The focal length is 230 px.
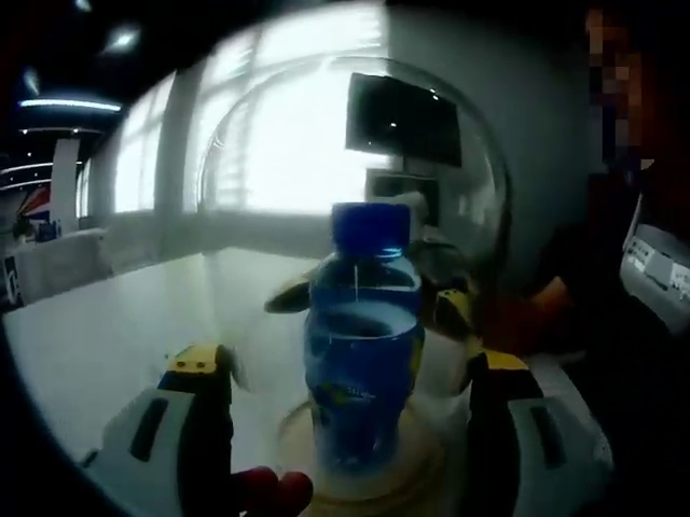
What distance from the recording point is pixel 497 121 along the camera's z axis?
932 mm

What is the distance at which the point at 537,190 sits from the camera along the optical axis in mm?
899

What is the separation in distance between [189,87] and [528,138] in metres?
3.156

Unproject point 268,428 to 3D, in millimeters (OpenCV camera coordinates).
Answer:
(-89, 195, 180)

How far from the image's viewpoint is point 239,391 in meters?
0.230

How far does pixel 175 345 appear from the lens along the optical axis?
27.9cm

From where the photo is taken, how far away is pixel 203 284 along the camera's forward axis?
57.0cm

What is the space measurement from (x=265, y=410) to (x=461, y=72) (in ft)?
5.488

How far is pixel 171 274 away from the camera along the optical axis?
62.7 cm

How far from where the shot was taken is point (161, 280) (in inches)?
21.59

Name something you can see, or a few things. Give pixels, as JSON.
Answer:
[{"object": "blue-capped Mizone bottle", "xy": [362, 345]}, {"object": "white table", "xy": [97, 345]}]

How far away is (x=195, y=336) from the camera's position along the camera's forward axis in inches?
12.63

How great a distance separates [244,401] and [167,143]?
108.67 inches

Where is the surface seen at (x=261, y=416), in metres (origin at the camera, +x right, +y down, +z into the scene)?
(-0.102, 0.192, 0.195)
